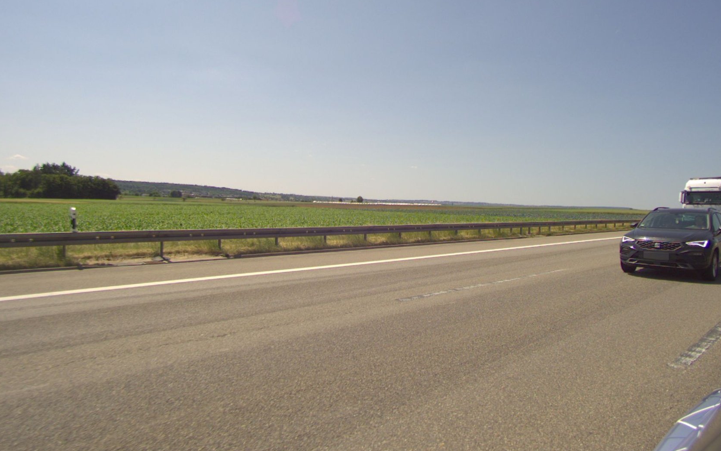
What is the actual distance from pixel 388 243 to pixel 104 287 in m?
10.8

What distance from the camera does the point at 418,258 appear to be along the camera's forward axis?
42.9 ft

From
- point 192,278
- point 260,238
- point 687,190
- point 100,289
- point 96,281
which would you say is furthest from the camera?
point 687,190

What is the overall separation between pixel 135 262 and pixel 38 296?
4.30 m

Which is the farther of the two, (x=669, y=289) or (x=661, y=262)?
(x=661, y=262)

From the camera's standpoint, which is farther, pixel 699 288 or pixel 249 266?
pixel 249 266

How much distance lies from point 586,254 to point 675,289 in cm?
643

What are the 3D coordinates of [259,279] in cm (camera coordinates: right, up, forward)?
(-212, -108, 900)

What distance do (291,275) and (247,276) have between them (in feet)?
3.08

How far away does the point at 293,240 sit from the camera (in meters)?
15.1

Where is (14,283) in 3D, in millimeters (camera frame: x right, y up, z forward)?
(-6574, -1064, 7990)

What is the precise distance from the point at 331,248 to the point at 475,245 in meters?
6.53

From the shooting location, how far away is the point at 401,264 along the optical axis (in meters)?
11.5

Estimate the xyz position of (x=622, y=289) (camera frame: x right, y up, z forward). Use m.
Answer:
(4.97, -1.16, 8.39)

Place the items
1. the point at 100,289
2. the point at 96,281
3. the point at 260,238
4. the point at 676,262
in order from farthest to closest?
the point at 260,238
the point at 676,262
the point at 96,281
the point at 100,289

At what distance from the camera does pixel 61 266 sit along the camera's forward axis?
9.75m

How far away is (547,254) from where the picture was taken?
14492mm

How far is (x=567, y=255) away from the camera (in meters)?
14.5

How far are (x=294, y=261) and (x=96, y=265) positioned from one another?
4833 mm

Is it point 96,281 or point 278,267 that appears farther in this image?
point 278,267

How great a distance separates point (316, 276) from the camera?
30.6ft

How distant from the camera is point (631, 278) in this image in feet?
31.8

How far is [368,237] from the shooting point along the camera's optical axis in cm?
1900
